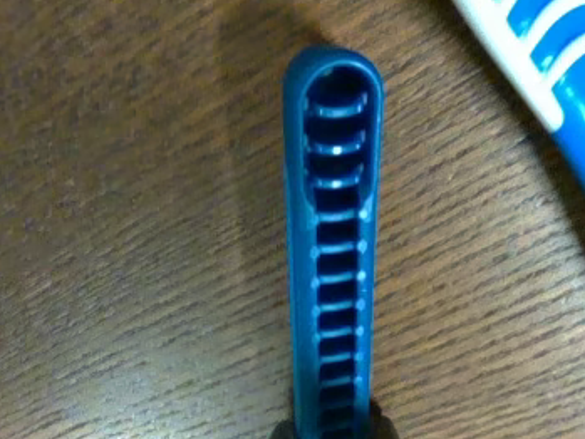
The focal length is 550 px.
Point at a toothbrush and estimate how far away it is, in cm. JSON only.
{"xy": [332, 84], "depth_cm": 6.3}
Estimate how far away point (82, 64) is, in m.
0.072
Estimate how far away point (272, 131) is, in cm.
7.5
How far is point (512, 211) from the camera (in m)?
0.078
